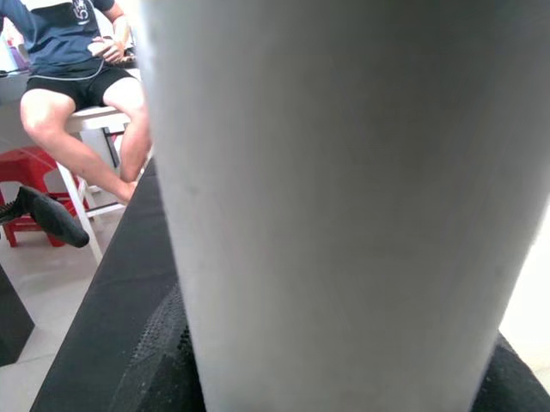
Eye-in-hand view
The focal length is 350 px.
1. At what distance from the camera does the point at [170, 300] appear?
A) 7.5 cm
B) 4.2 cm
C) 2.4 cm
A)
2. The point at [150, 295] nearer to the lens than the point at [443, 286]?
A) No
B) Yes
A)
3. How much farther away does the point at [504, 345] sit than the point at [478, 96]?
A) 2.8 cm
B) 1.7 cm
A)
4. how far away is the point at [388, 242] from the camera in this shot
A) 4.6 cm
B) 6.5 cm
A)
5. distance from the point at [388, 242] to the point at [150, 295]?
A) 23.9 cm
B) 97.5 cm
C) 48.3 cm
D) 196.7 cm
A)
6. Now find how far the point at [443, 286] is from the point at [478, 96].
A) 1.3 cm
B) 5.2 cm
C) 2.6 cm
C)
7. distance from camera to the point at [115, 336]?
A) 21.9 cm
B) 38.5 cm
A)
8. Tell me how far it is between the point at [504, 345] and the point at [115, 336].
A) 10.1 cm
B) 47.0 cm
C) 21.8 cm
C)
